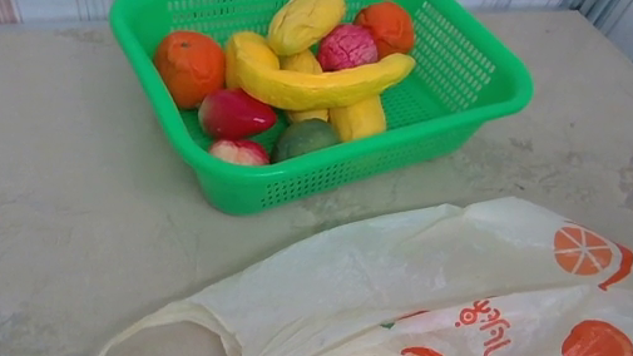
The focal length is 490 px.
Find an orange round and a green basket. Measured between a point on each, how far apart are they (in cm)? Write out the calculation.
Orange round: at (191, 60), depth ≈ 46.0 cm
Green basket: at (466, 83), depth ≈ 54.8 cm
Offset across the image ≈ 29.1 cm
Depth offset = 54.8 − 46.0 = 8.8 cm
Distance = √(offset across the image² + depth offset²) = √(29.1² + 8.8²) = 30.4 cm
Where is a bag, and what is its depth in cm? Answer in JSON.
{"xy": [396, 344], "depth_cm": 37.9}
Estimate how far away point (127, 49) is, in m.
0.41
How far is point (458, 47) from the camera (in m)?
0.55
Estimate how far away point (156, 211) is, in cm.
43.7
